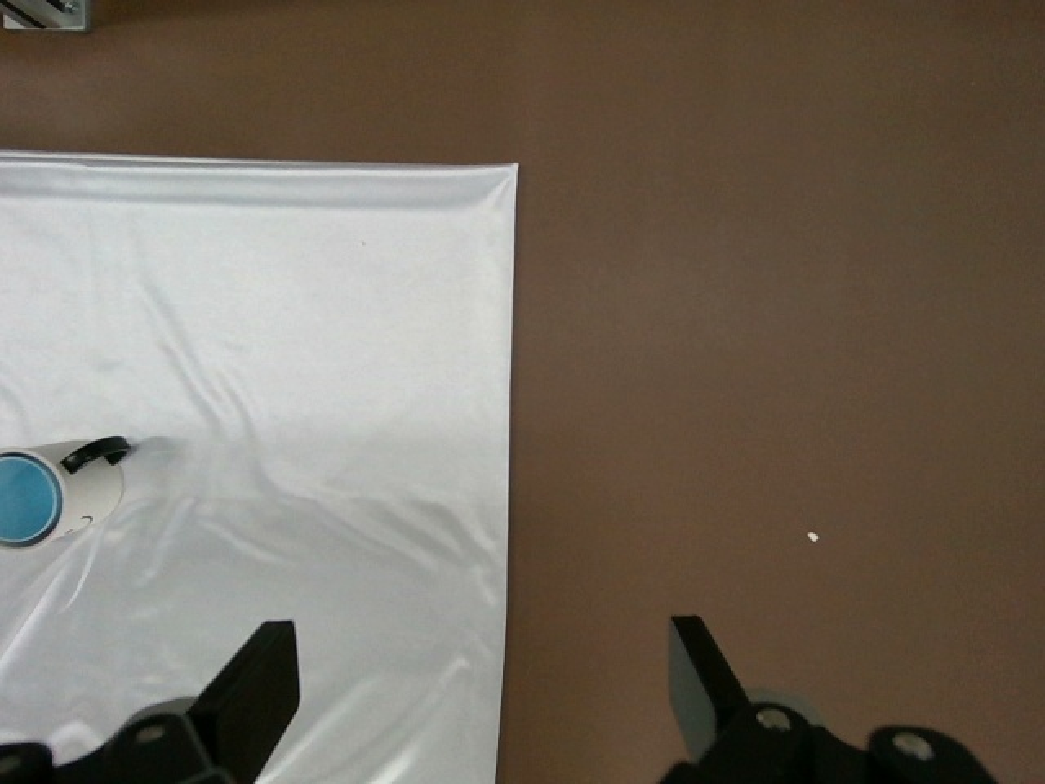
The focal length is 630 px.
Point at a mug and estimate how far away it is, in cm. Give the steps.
Location: (85, 487)
Edge pixels: (59, 444), (69, 535)
Size in pixels = sqrt((69 - 59)^2 + (535 - 444)^2) = 92 px
Physical size: about 8.5 cm
Distance from the camera = focal length * physical size / size in pixels = 630 * 8.5 / 92 = 58.2 cm
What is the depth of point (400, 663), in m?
0.647
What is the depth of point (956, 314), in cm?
60.6
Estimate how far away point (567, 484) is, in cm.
63.2
